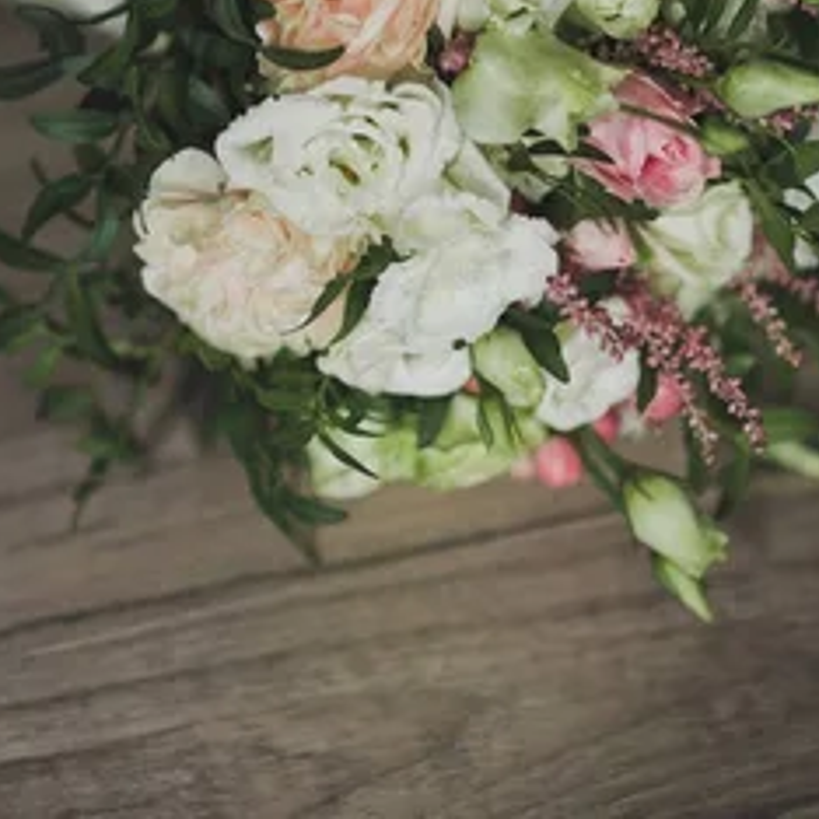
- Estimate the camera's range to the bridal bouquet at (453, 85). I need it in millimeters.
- Maybe 894 millimeters.
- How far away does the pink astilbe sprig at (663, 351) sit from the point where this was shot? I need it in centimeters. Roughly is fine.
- Looks like 92 centimeters.
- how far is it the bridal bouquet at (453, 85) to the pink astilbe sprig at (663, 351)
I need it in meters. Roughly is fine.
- 0.10 meters
